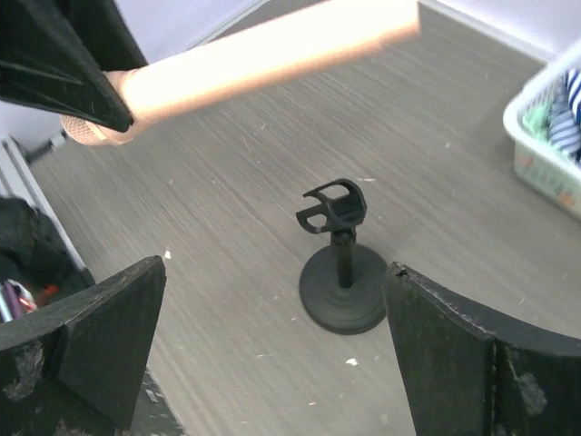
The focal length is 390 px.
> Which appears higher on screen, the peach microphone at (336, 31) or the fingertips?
The peach microphone at (336, 31).
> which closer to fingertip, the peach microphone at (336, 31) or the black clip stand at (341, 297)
The peach microphone.
